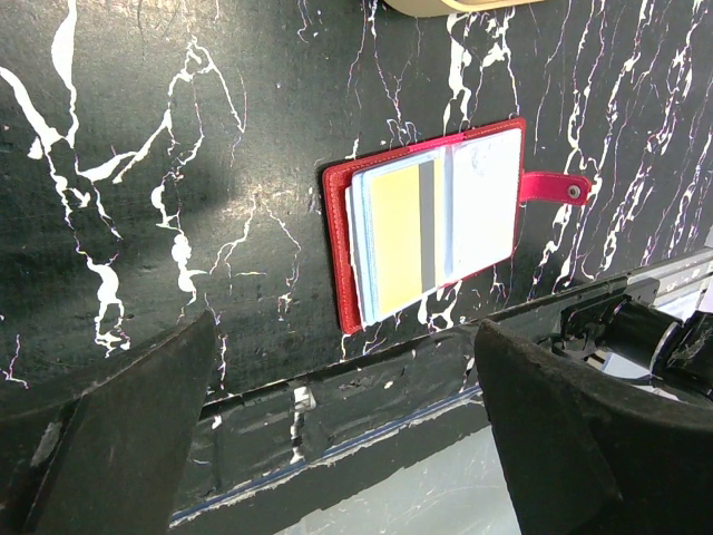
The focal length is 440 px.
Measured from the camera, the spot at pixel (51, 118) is 15.6 cm away.
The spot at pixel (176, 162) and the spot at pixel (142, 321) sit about 7.5 cm from each other.
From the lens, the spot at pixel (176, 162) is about 18.5 cm away.
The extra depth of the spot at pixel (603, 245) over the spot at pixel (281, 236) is 20.3 cm.
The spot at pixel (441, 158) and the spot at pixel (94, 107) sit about 17.8 cm from each other.
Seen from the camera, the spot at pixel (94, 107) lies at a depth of 16.2 cm.
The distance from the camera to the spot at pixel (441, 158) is 25.7 cm.
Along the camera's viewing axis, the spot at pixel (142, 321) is 20.1 cm out.
